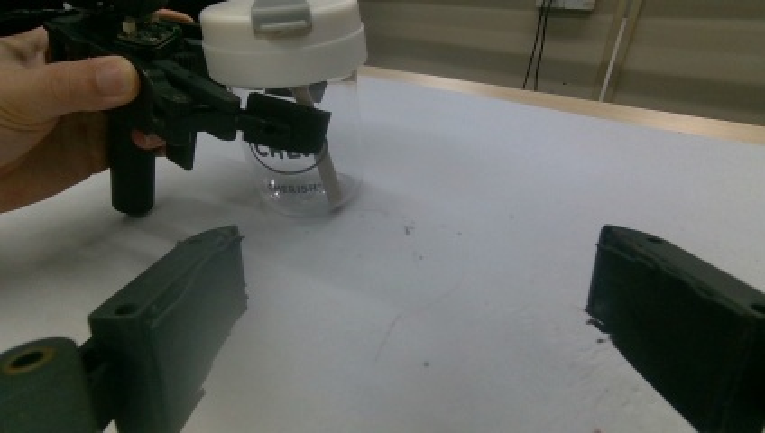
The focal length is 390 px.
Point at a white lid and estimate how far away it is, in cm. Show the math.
Pixel: (302, 49)
Edges: (202, 44), (365, 44)
Size in pixels = 365 − 202 = 163 px
Real size ≈ 7.6 cm
Depth = focal length × real size / size in pixels = 390 × 7.6 / 163 = 18.2 cm
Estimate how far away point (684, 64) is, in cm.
117.6
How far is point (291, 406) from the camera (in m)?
0.146
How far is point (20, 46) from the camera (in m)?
0.181
